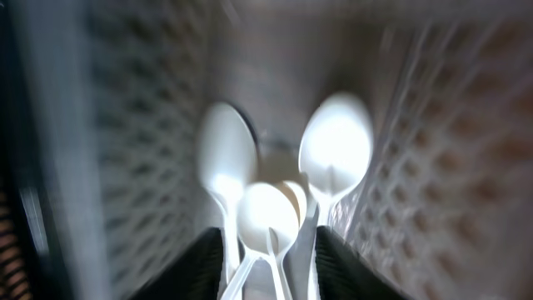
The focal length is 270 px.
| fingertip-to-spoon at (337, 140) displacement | 1.6 inches to the right, 0.5 inches up and 2.6 inches forward. |
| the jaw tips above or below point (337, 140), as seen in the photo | Below. |
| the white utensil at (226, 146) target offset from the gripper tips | 0.9 inches to the left, 0.2 inches up and 3.1 inches forward. |
